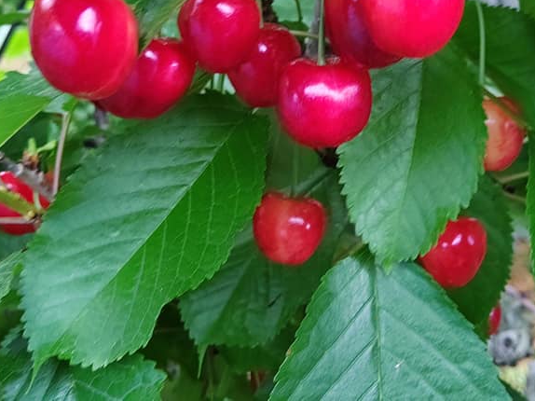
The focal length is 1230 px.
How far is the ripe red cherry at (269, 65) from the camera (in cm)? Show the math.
Edge pixels: (292, 33), (242, 101)
True size ≈ 2.2 cm
Size in pixels = √((292 - 242)² + (101 - 33)²) = 84 px
Depth = focal length × true size / size in pixels = 1230 × 2.2 / 84 = 32.2 cm
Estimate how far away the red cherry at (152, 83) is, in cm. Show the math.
Edge pixels: (182, 43), (117, 117)
True size ≈ 2.5 cm
Size in pixels = √((182 - 117)² + (117 - 43)²) = 98 px
Depth = focal length × true size / size in pixels = 1230 × 2.5 / 98 = 31.4 cm
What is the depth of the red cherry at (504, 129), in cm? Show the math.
Edge pixels: (502, 97), (503, 170)
True size ≈ 2.1 cm
Size in pixels = √((503 - 502)² + (170 - 97)²) = 73 px
Depth = focal length × true size / size in pixels = 1230 × 2.1 / 73 = 35.4 cm
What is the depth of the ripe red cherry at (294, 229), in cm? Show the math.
Edge pixels: (252, 228), (326, 228)
True size ≈ 2.0 cm
Size in pixels = 326 - 252 = 74 px
Depth = focal length × true size / size in pixels = 1230 × 2.0 / 74 = 33.2 cm
